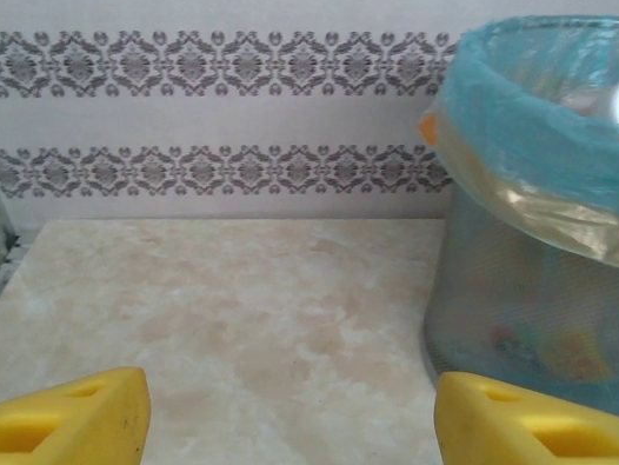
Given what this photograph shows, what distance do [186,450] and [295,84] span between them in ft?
1.244

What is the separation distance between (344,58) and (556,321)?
1.126ft

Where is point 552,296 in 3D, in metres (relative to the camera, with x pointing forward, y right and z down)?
(0.280, 0.144, 0.038)

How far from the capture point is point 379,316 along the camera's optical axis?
0.493 meters

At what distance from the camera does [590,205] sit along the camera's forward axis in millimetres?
209

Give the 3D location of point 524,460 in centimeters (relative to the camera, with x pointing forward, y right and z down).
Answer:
(6.3, 2.8, 3.0)

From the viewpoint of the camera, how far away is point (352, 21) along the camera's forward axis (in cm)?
47.7

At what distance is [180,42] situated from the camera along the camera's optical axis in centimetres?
47.3

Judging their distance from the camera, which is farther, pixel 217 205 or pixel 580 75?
pixel 217 205

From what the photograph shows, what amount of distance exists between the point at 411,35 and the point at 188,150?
0.926 feet

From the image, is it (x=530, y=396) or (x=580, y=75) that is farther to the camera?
(x=580, y=75)

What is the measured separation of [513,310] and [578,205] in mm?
112

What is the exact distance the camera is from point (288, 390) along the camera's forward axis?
42.0cm

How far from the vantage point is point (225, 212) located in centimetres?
61.0

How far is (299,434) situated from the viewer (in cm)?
38.8

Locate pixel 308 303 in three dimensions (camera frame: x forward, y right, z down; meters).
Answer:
(0.504, -0.001, 0.076)

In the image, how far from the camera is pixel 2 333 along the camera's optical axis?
1.474ft

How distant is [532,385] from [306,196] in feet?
1.171

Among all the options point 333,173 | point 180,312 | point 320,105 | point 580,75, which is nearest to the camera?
point 580,75

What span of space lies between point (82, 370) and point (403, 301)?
0.329 m

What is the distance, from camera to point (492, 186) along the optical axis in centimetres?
24.0

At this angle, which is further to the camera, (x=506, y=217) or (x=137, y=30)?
(x=137, y=30)

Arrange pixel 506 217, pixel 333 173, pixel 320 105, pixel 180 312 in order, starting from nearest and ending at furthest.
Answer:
pixel 506 217 → pixel 180 312 → pixel 320 105 → pixel 333 173
